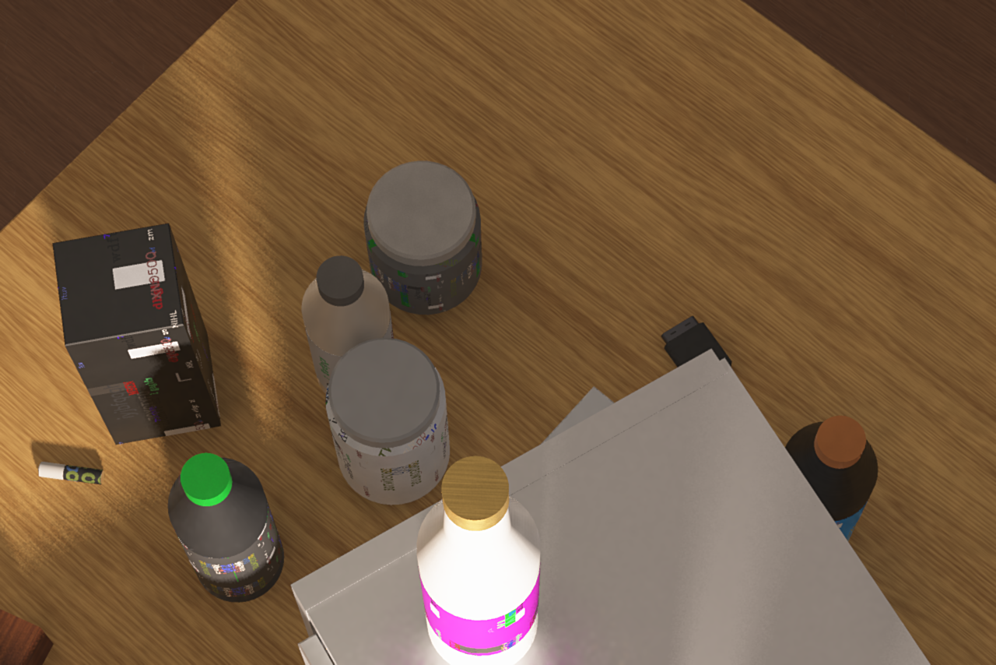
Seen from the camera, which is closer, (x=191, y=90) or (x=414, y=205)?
(x=414, y=205)

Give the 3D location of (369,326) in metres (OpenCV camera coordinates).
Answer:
(-0.084, -0.004, 1.446)

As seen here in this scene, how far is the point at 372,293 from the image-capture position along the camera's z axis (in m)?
1.443

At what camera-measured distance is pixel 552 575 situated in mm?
1206

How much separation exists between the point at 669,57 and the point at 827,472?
417 mm

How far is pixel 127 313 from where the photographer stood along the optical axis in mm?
1379

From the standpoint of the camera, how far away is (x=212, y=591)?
1.493 metres

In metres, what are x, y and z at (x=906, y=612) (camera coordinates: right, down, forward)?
(0.277, 0.189, 1.499)

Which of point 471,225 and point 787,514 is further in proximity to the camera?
point 471,225

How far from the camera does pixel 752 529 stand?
3.986ft

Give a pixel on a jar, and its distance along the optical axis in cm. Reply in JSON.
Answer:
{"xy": [388, 420], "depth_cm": 141.4}

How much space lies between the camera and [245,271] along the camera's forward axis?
159.6 centimetres

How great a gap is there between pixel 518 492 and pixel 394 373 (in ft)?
0.741

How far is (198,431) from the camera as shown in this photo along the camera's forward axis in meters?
1.551

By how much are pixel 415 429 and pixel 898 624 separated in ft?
1.178

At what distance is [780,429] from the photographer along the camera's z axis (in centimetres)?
154.8

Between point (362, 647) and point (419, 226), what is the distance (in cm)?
39.2

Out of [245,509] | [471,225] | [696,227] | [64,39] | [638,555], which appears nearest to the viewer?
[638,555]
